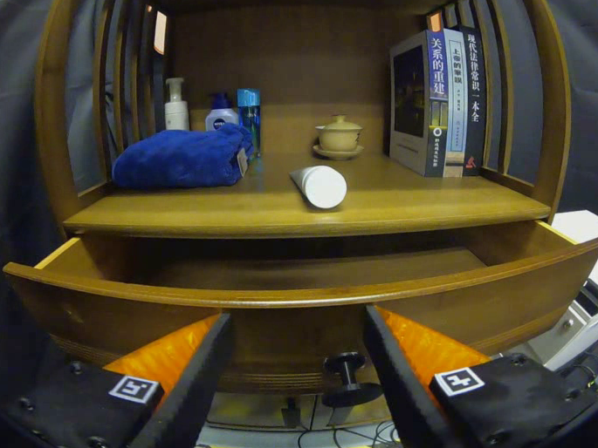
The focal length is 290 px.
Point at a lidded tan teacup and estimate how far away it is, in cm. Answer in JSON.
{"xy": [339, 134], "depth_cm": 46.4}
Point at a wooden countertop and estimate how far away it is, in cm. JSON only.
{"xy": [409, 206], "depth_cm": 26.6}
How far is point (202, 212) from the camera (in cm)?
26.5
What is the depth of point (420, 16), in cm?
44.5
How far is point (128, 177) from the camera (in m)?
0.33
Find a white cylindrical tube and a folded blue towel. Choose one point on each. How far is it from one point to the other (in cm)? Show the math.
White cylindrical tube: at (320, 186), depth ≈ 24.7 cm
Folded blue towel: at (181, 158), depth ≈ 32.1 cm
Gap across the image ≈ 16.5 cm
Depth gap = 32.1 − 24.7 = 7.4 cm
Straight-line distance = √(gap across the image² + depth gap²) = √(16.5² + 7.4²) = 18.1 cm
